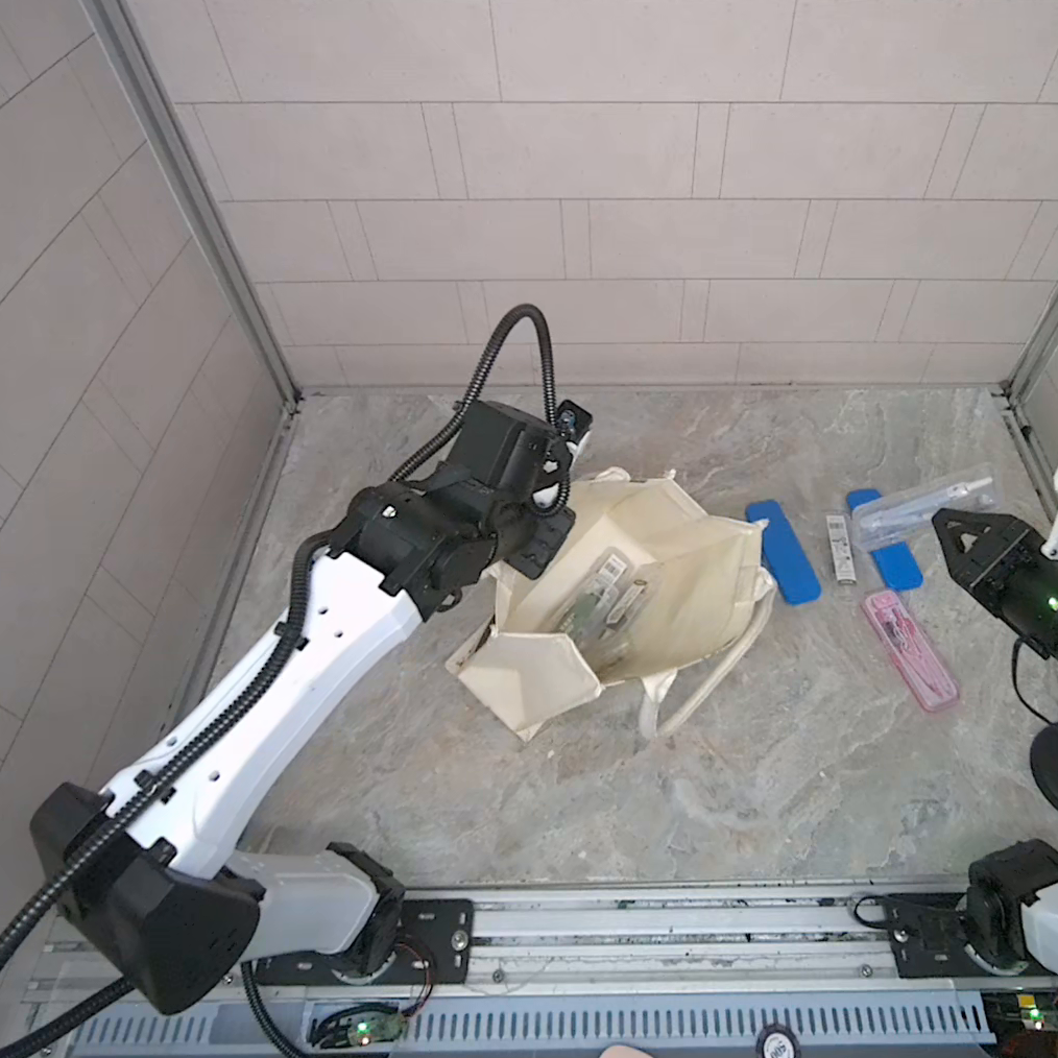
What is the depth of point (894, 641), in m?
0.926
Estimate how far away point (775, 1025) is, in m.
0.693
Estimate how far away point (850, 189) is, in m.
0.988
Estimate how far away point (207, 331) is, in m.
1.041
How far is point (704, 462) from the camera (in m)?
1.124
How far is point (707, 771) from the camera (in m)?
0.845
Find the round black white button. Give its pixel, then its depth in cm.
(778, 1046), 68.2 cm
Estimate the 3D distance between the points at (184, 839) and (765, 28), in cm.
88.6
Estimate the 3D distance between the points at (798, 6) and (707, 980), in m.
0.988
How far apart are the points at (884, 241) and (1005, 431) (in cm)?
36.4
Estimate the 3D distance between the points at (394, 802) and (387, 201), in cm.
72.4
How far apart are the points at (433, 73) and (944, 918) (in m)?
1.039
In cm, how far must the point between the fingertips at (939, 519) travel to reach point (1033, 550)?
10.9
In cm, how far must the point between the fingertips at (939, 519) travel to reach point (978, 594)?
11.3
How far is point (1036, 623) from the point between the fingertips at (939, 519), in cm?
12.7
